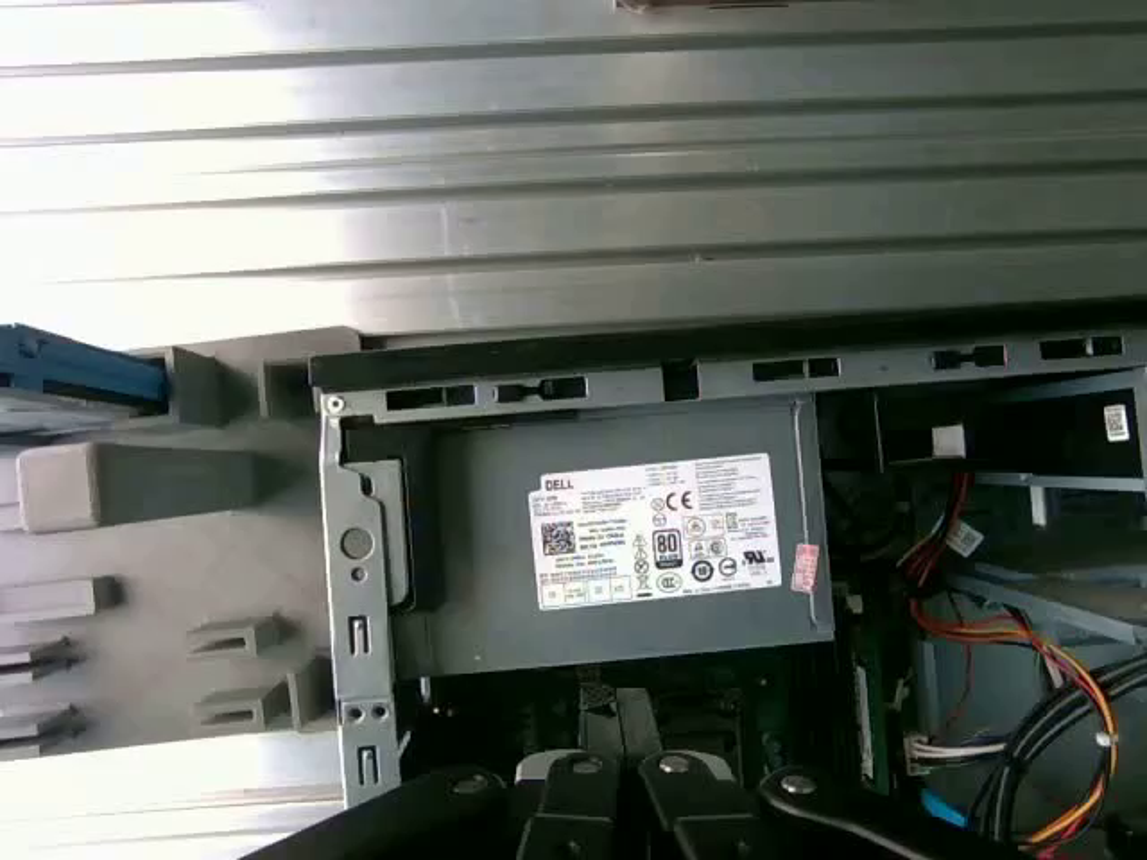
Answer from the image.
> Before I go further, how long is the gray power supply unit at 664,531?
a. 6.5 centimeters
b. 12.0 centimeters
b
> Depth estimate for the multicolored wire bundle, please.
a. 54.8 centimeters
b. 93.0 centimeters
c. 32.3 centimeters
c
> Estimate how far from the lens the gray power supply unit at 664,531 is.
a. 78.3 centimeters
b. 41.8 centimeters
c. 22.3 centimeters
c
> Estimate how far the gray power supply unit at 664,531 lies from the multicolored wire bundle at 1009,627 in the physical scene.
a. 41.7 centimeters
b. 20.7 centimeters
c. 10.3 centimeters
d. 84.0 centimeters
b
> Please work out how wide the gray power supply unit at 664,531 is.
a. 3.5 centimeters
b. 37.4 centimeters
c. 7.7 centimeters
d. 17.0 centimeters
c
